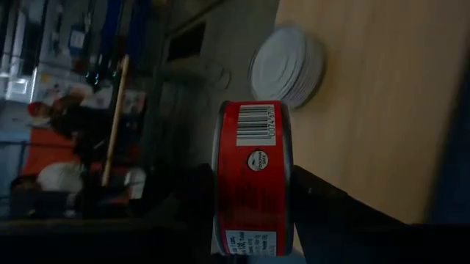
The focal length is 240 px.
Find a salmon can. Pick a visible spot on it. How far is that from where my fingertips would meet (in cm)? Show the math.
Where the fingertips would meet: pixel (258, 176), depth ≈ 11.0 cm
Salmon can: pixel (252, 149), depth ≈ 9.3 cm
Ahead = object depth - fingertip depth = 9.3 - 11.0 = -1.7 cm
Right of the fingertips ≈ -0.4 cm
Down from the fingertips ≈ -1.3 cm
Total distance = sqrt(ahead^2 + right^2 + down^2) = sqrt((-1.7)^2 + (-0.4)^2 + (-1.3)^2) = 2.2 cm
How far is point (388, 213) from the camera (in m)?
0.156
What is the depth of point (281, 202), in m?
0.089
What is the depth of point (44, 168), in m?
2.340
